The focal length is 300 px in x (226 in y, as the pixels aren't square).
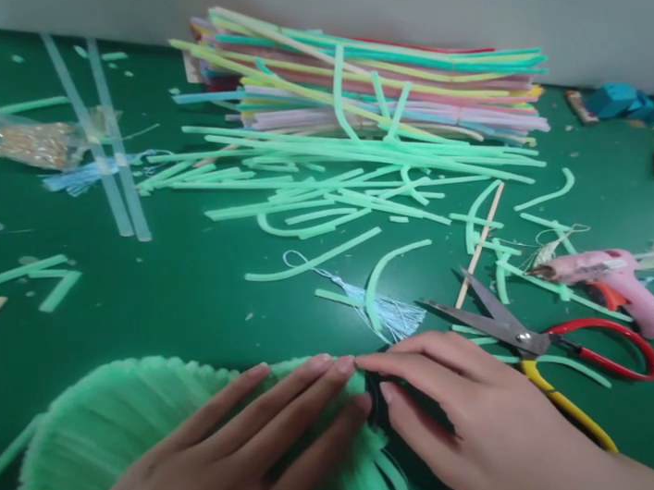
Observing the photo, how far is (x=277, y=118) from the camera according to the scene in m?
0.269

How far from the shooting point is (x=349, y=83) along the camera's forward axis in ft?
0.905

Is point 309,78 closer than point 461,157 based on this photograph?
Yes

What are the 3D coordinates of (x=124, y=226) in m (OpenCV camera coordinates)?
(-0.139, -0.017, 0.237)

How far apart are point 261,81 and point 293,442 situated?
1.063ft

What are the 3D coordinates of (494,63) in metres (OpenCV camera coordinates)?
(0.162, -0.232, 0.274)

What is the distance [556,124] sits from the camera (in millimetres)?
356

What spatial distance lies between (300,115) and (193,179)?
4.58 inches

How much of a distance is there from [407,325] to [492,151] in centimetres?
25.5

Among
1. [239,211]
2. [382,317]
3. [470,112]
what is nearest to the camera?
[382,317]

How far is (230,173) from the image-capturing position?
0.878 feet

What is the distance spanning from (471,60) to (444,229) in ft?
0.737

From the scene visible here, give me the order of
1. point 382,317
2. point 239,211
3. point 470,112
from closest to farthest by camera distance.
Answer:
point 382,317
point 239,211
point 470,112

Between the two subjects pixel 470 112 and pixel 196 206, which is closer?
pixel 196 206

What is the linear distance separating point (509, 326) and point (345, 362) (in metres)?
0.131

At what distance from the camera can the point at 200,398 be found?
0.590 ft

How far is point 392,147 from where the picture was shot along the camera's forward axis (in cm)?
27.7

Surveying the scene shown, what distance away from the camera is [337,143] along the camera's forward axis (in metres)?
0.268

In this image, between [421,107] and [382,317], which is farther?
[421,107]

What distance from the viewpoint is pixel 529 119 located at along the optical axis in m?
0.290

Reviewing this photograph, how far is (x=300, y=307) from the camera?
0.216 m

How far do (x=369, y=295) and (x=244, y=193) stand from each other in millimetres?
149

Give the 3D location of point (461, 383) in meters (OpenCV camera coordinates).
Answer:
(0.063, 0.086, 0.125)
